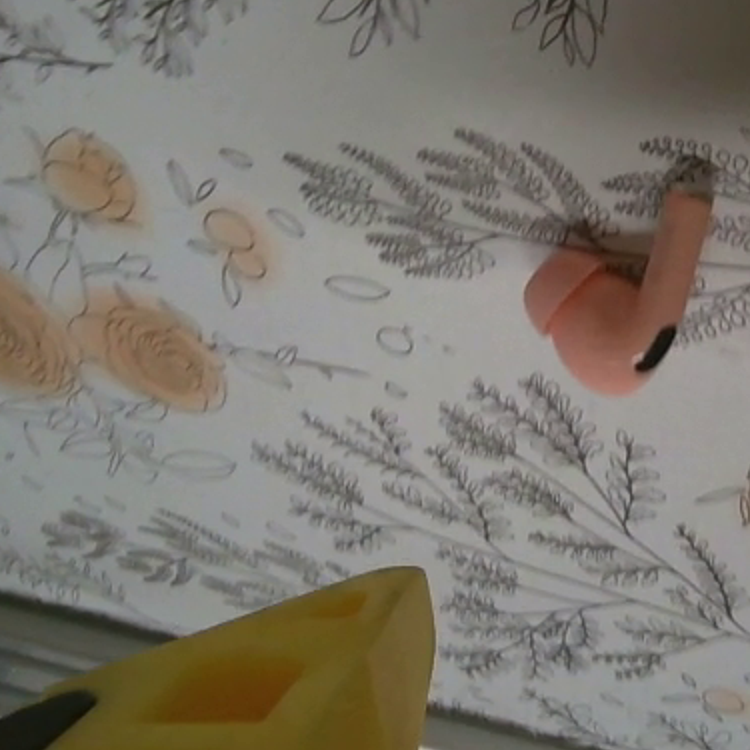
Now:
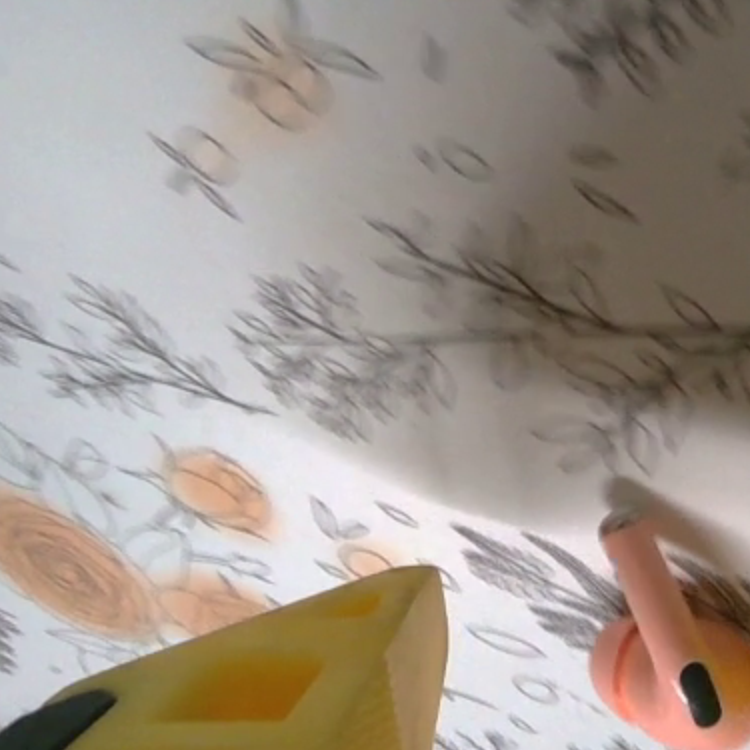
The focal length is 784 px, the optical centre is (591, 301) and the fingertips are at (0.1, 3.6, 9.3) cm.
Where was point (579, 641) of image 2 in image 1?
[411, 265]
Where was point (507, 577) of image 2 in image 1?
[336, 202]
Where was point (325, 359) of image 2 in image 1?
out of view
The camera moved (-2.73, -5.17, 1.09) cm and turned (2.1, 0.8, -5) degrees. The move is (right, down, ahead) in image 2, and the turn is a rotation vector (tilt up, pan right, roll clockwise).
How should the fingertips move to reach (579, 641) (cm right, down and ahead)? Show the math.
Same point in image 1: (411, 265)
Lens distortion: small
Without the rotation = (411, 265) rotated by (-2.1, -0.8, 5) degrees = (402, 278)
Shift in y = 278 − 641 = -363 px
Pixels from centre = 278 − 301 = -23 px
Depth = (focal length × move down − pixels from centre × move ahead) ÷ shift = (784 × (-5.17) − (-23) × 1.09) ÷ (-363) = (-4053.28 − (-25.07)) ÷ (-363) = -4028.21 ÷ (-363) = 11.1 cm
Right of the camera = (x − centre x) × depth ÷ focal length = (579 − 591) × 11.1 ÷ 784 = -0.2 cm
Down from the camera = (y − centre y) × depth ÷ focal length = (641 − 301) × 11.1 ÷ 784 = 4.8 cm
Offset = (right, down, depth) − fingertips = (-0.2, 4.8, 11.1) − (0.1, 3.6, 9.3) = (-0.3, 1.2, 1.8) cm
If I closed now, would that point be between the fingertips? no
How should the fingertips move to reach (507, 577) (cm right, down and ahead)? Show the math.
Same point in image 1: (336, 202)
Lens distortion: small
Without the rotation = (336, 202) rotated by (-2.1, -0.8, 5) degrees = (333, 208)
Shift in y = 208 − 577 = -369 px
Pixels from centre = 208 − 301 = -93 px
Depth = (focal length × move down − pixels from centre × move ahead) ÷ shift = (784 × (-5.17) − (-93) × 1.09) ÷ (-369) = (-4053.28 − (-101.37)) ÷ (-369) = -3951.91 ÷ (-369) = 10.7 cm
Right of the camera = (x − centre x) × depth ÷ focal length = (507 − 591) × 10.7 ÷ 784 = -1.1 cm
Down from the camera = (y − centre y) × depth ÷ focal length = (577 − 301) × 10.7 ÷ 784 = 3.8 cm
Offset = (right, down, depth) − fingertips = (-1.1, 3.8, 10.7) − (0.1, 3.6, 9.3) = (-1.2, 0.2, 1.4) cm
If I closed now, would that point be between the fingertips? maybe
